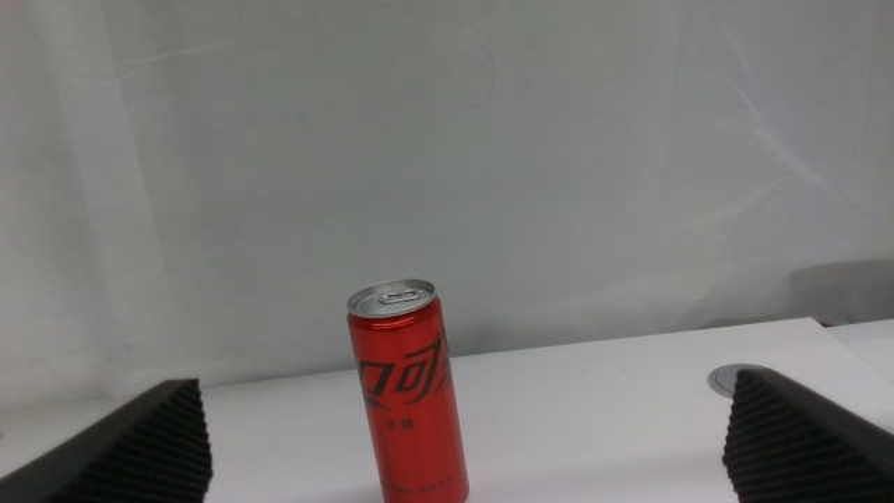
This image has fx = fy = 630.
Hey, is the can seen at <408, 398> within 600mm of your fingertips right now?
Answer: yes
